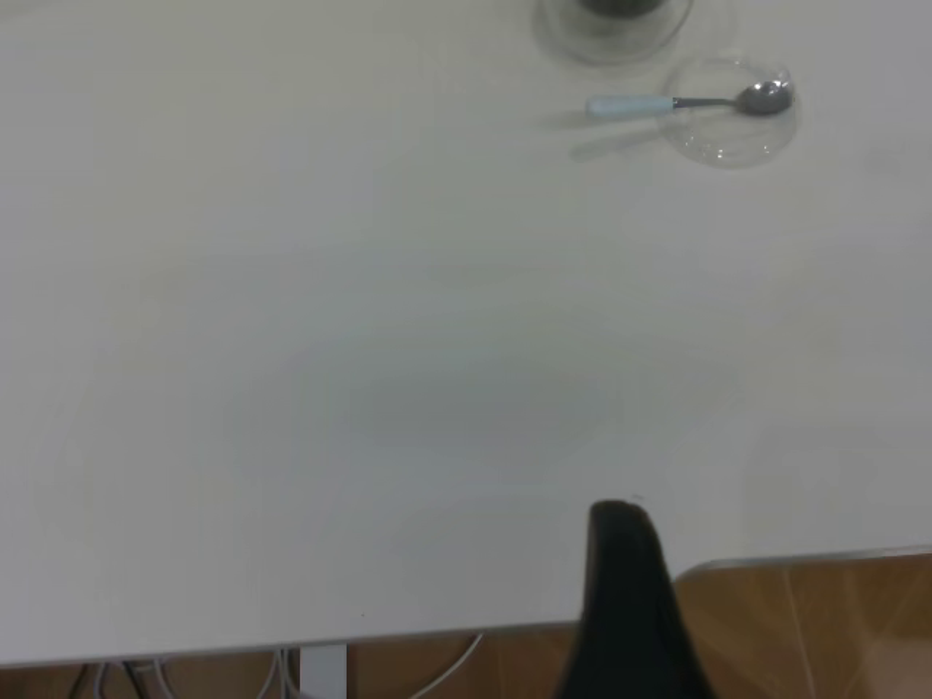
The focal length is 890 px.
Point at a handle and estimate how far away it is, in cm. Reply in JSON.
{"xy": [638, 105], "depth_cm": 58.4}
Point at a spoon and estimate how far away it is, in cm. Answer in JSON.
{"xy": [768, 98], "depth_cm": 58.4}
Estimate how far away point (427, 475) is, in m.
0.48
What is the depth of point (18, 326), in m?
0.52
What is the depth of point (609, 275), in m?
0.54
